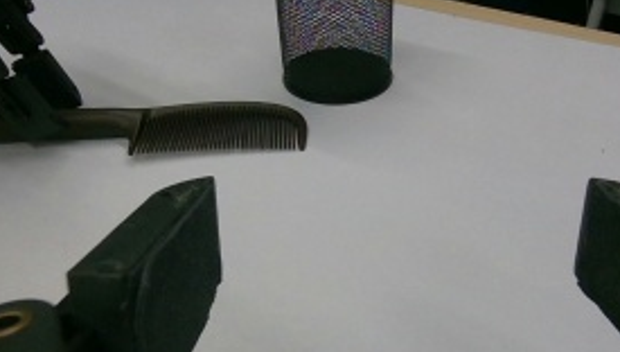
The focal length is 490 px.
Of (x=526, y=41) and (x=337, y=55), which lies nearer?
(x=337, y=55)

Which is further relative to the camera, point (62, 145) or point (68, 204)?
point (62, 145)

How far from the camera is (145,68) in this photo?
40.6cm

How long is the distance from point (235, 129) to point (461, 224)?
0.154 metres

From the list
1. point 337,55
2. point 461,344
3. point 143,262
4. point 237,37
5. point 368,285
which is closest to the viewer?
point 143,262

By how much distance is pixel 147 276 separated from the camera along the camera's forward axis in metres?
0.068

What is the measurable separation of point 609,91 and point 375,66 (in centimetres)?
17.4

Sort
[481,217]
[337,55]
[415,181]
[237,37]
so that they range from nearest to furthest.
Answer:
[481,217]
[415,181]
[337,55]
[237,37]

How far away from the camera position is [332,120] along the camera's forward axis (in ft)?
1.077

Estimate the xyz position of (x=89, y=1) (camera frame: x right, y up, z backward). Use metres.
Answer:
(-0.233, 0.186, -0.541)

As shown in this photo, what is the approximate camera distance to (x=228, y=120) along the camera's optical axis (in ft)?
1.061

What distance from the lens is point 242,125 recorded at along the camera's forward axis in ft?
1.054

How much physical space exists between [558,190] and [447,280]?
0.306 ft

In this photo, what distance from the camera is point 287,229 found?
0.821ft

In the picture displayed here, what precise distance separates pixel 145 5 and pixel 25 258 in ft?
1.156

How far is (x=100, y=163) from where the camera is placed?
0.305 meters

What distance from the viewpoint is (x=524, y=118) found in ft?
1.039

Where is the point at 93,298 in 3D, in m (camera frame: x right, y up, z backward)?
(-0.027, -0.016, -0.065)

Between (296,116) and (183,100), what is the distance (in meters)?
0.089

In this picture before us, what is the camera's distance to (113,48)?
1.446 ft

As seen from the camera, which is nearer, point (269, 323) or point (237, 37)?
point (269, 323)

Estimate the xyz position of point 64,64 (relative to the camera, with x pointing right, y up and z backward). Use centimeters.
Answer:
(-20.0, 9.2, -42.0)
